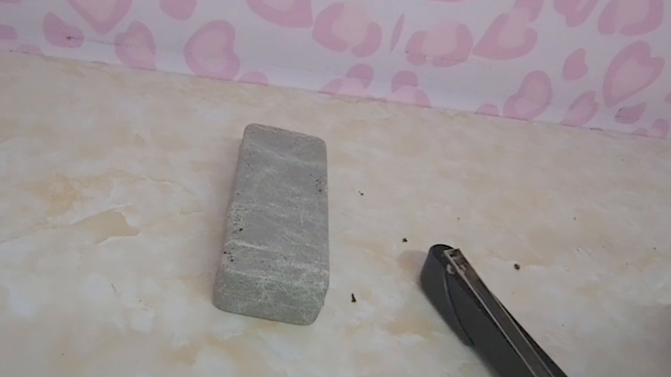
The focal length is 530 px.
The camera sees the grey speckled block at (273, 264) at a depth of 309 millimeters.
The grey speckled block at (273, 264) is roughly 64 millimeters across.
